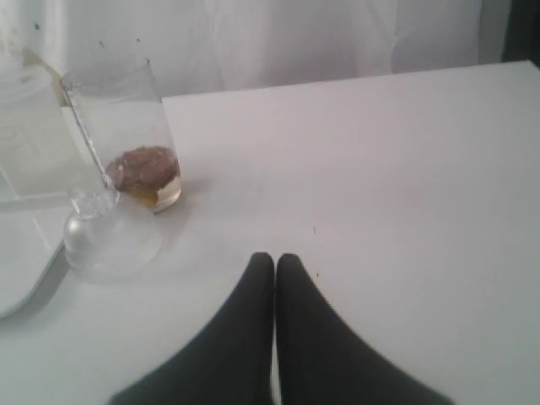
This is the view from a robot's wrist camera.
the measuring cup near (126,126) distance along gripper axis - 0.305 m
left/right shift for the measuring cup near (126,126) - left 0.137 m
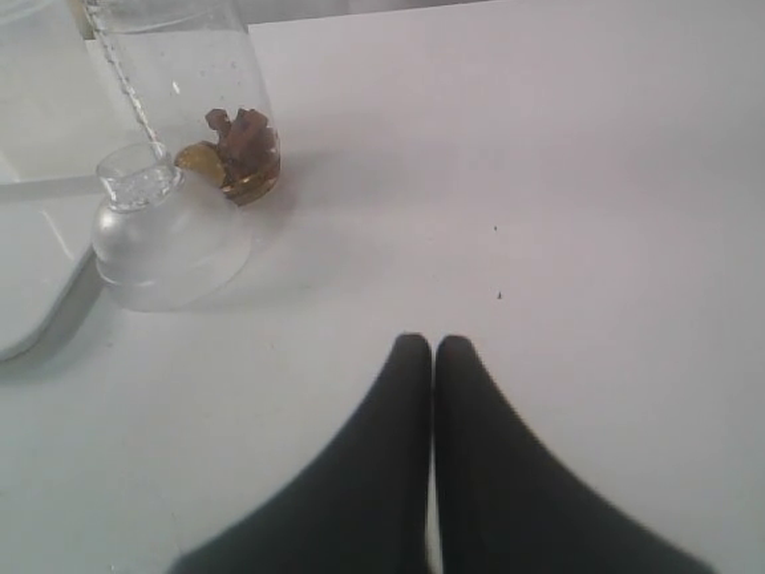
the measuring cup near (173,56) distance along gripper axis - 0.299 m
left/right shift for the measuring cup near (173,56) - left 0.145 m
